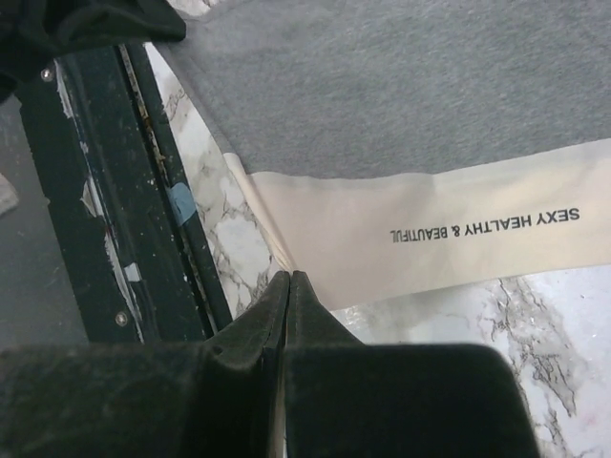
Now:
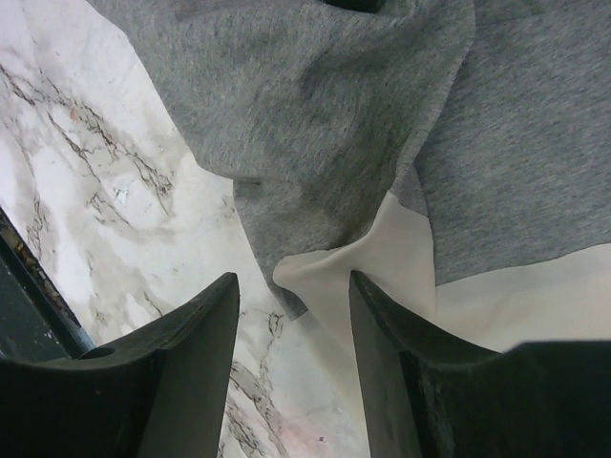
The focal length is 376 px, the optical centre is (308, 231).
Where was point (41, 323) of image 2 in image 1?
[148, 171]
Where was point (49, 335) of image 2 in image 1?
[151, 182]
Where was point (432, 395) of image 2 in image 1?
on the gripper
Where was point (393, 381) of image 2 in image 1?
on the gripper
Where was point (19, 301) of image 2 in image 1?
[136, 152]
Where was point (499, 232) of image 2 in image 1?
[513, 136]
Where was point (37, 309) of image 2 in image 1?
[149, 161]
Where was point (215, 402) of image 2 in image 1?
on the gripper
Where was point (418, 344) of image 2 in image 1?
on the gripper
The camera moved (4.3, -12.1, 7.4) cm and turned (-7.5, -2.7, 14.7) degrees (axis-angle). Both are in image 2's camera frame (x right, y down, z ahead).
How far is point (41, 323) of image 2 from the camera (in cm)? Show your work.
Same point in image 1: (148, 171)
Lens distortion: small
Corrected for the turn = (148, 171) rotated by (7.5, 2.7, -14.7) degrees = (149, 163)
Parallax in y = 163 - 323 = -160 px
Pixels from centre = 163 - 231 = -68 px
Depth = (focal length · move down - pixels from centre · move ahead) / parallax = (376 · (-12.1) - (-68) · 7.4) / (-160) = (-4549.6 - (-503.2)) / (-160) = -4046.4 / (-160) = 25.3 cm
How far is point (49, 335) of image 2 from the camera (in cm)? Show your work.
Same point in image 1: (151, 182)
Lens distortion: small
Corrected for the turn = (151, 182) rotated by (7.5, 2.7, -14.7) degrees = (155, 173)
Parallax in y = 173 - 335 = -162 px
Pixels from centre = 173 - 231 = -58 px
Depth = (focal length · move down - pixels from centre · move ahead) / parallax = (376 · (-12.1) - (-58) · 7.4) / (-162) = (-4549.6 - (-429.2)) / (-162) = -4120.4 / (-162) = 25.4 cm
